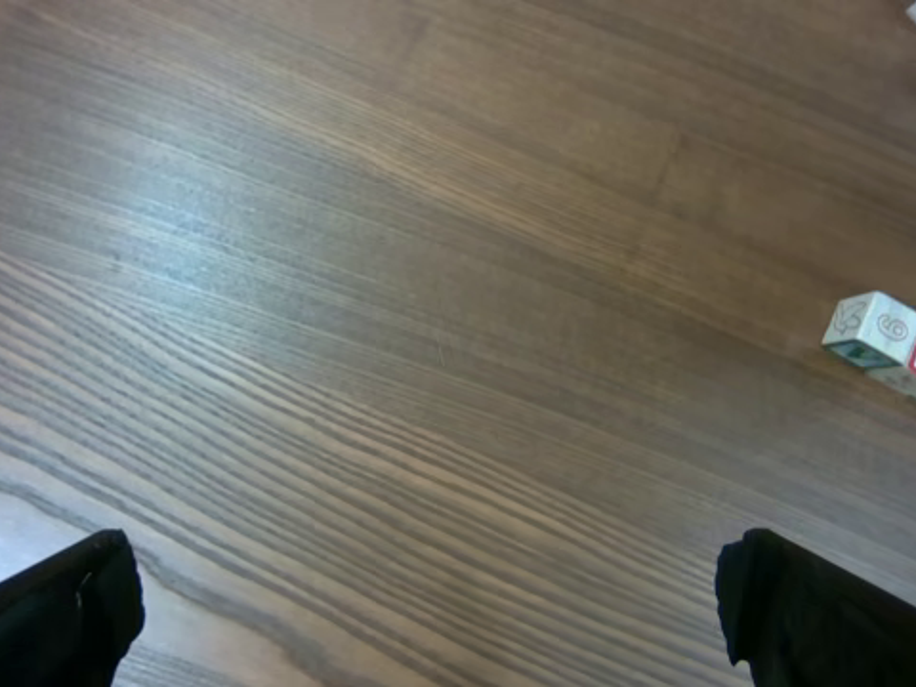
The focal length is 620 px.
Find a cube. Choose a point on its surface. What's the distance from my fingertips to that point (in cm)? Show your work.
Where the fingertips would meet: pixel (432, 564), depth ≈ 9.5 cm
Cube: pixel (876, 323), depth ≈ 32.8 cm
Ahead = object depth - fingertip depth = 32.8 - 9.5 = 23.3 cm
Right of the fingertips ≈ 23.5 cm
Down from the fingertips ≈ -4.5 cm
Total distance = √(ahead² + right² + down²) = √(23.3² + 23.5² + (-4.5)²) = 33.4 cm
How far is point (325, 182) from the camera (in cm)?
34.3
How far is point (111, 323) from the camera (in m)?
0.32
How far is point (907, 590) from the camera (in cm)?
33.9
